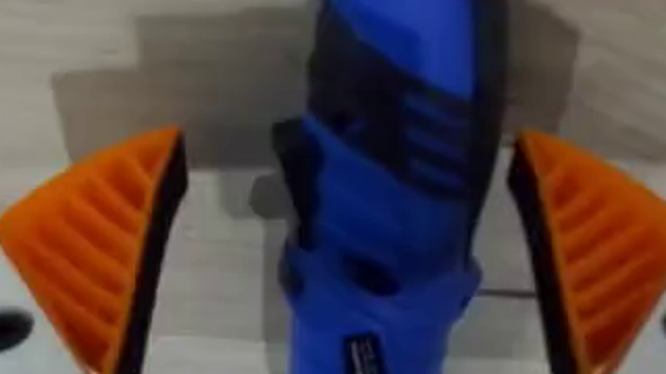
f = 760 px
Prompt: From where the camera stands, is point (32, 7) or point (492, 266) closer?
Response: Point (32, 7)

Prompt: What is the true 3D distance from point (446, 109) to the screwdriver at (381, 169)?
Response: 22 mm

Prompt: Work out how far the screwdriver at (381, 169) is from the camera's viewpoint.
Response: 189 mm

Prompt: What's the distance to point (109, 96) from the camera position?
Response: 183 mm

